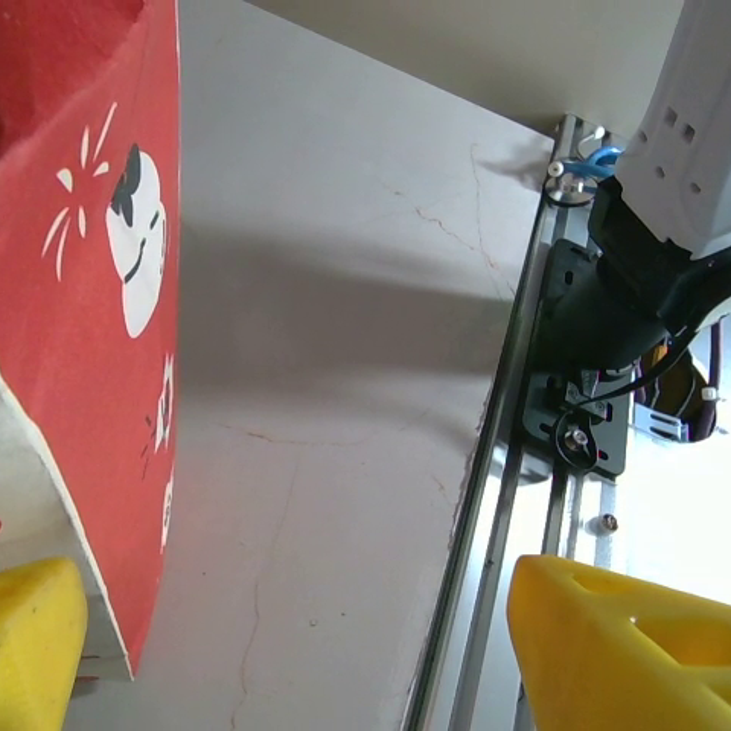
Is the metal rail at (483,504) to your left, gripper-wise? no
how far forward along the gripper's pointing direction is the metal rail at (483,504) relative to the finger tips About 20.2cm along the axis.
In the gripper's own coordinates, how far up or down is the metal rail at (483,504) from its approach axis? It's 14.6cm down in the gripper's frame.
